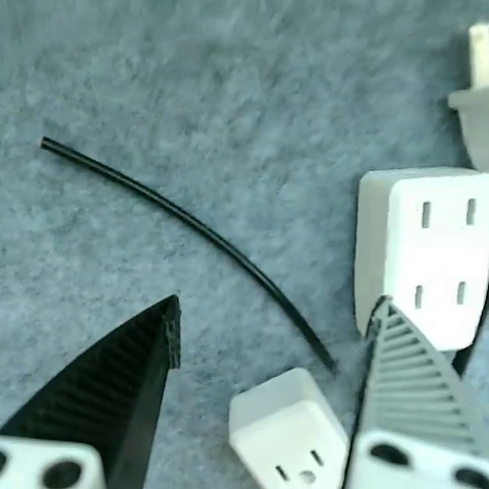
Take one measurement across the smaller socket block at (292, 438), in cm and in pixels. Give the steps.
True size ~ 3.2 cm
Edges: (247, 466), (334, 414)
Apparent size = sqrt((334 - 247)**2 + (466 - 414)**2) = 101 px
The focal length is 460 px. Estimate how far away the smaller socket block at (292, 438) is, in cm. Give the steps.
Distance from the camera = focal length * true size / apparent size = 460 * 3.2 / 101 = 14.6 cm
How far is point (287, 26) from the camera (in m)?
0.12
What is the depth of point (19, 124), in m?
0.13
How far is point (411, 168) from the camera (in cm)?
13.5
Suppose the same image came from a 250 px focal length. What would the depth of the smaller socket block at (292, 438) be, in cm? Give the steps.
Distance from the camera = focal length * true size / apparent size = 250 * 3.2 / 101 = 7.9 cm
